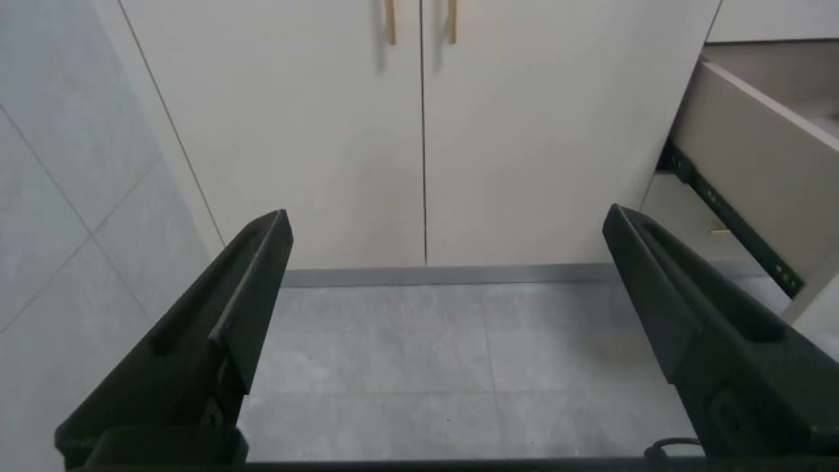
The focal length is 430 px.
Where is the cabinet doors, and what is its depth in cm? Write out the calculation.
Location: (414, 118)
Opposite edges: (179, 134), (422, 131)
Apparent size = √((422 - 179)² + (134 - 131)²) = 243 px
Actual size ≈ 39.2 cm
Distance from the camera = focal length × actual size / apparent size = 430 × 39.2 / 243 = 69.4 cm
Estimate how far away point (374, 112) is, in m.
0.67
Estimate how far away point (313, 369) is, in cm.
86.1
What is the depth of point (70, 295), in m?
0.49
